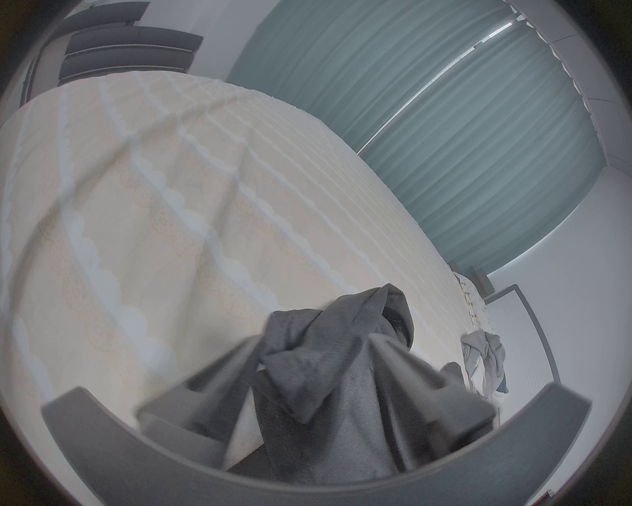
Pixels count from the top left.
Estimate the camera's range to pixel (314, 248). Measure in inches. 7.5 inches.
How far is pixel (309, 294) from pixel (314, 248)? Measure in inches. 2.3 inches.
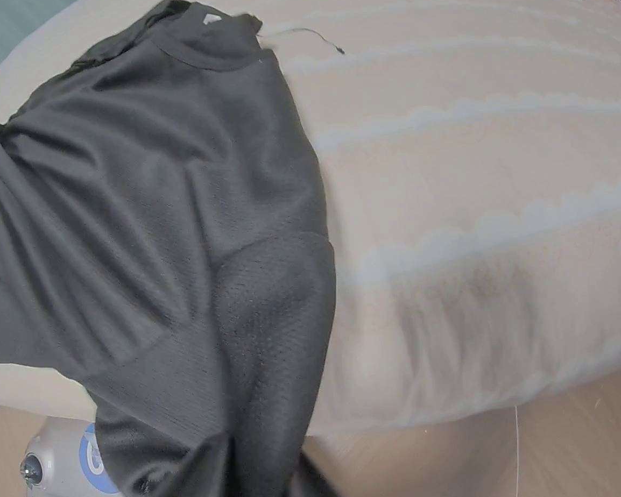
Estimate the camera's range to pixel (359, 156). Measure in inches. 5.6 inches.
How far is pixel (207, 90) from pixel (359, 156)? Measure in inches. 4.1 inches.
